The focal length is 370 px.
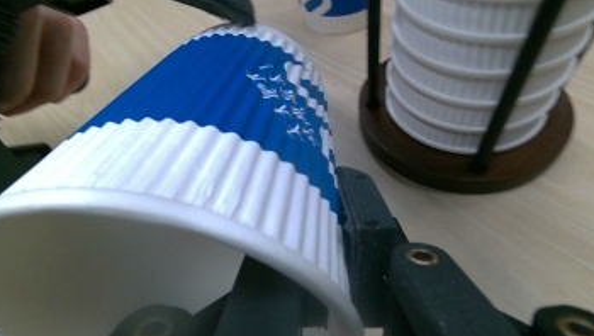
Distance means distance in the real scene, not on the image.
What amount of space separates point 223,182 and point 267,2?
0.298m

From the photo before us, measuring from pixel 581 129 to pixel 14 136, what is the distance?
350 mm

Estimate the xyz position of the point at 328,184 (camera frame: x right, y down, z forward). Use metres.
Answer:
(0.007, 0.004, 0.085)

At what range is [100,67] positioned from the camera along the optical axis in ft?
0.964

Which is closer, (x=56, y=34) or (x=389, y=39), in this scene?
(x=56, y=34)

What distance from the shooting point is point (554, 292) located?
14.5cm

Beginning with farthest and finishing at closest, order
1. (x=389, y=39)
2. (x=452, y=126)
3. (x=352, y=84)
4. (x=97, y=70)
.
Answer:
1. (x=97, y=70)
2. (x=389, y=39)
3. (x=352, y=84)
4. (x=452, y=126)

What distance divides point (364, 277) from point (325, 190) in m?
0.020

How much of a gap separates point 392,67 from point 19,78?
0.161 meters

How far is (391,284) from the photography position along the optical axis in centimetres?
6.9

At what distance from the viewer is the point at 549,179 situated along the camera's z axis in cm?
17.7

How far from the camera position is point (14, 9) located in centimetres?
11.5

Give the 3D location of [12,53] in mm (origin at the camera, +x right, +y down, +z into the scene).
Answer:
(-103, -42, 132)

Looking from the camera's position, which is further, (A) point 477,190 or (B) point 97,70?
(B) point 97,70

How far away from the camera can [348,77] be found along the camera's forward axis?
0.243 meters

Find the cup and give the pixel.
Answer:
[214,106]

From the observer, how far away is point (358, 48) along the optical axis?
26.2 centimetres

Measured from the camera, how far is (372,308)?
76 mm
